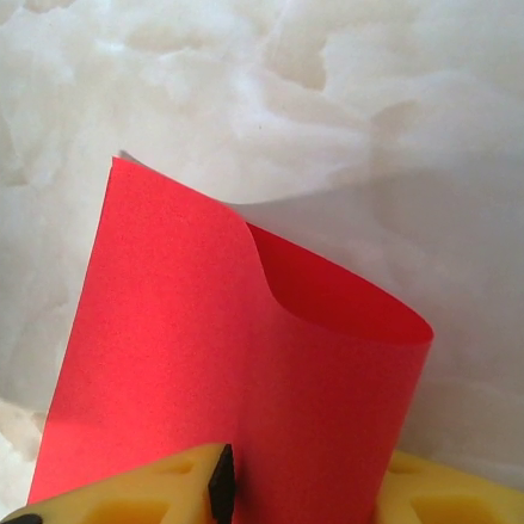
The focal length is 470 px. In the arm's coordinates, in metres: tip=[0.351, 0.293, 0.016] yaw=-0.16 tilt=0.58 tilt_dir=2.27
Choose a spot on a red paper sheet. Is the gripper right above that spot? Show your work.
Red paper sheet: pixel (217, 332)
Spot straight below the gripper: (291, 466)
Error right in the image ~ -0.019 m
Error up in the image ~ 0.025 m
Image right, in the arm's axes = (cos(yaw), sin(yaw)) = (cos(-0.16), sin(-0.16)) = (0.987, -0.159)
Image up, in the arm's axes = (-sin(yaw), cos(yaw)) = (0.159, 0.987)
Move = error right * image right + error up * image up = -0.019 * (0.987, -0.159) + 0.025 * (0.159, 0.987) = (-0.015, 0.028) m
New position = tip + move = (0.351, 0.293) + (-0.015, 0.028) = (0.336, 0.321) m
Distance to move = sqrt((-0.015)**2 + 0.028**2) = 0.032 m
Lined up (within 0.02 m)? 0.032 >= 0.02, so no
